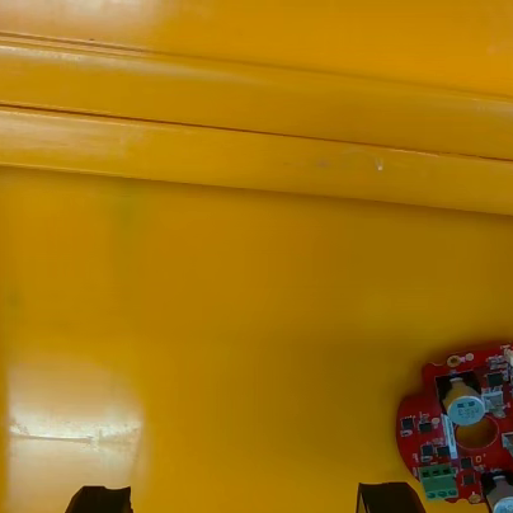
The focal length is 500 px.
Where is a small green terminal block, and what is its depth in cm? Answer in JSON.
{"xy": [434, 480], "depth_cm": 24.2}
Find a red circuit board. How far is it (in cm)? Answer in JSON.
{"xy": [422, 429], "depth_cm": 23.9}
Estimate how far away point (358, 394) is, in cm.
23.7
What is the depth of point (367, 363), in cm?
23.1
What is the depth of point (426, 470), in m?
0.24
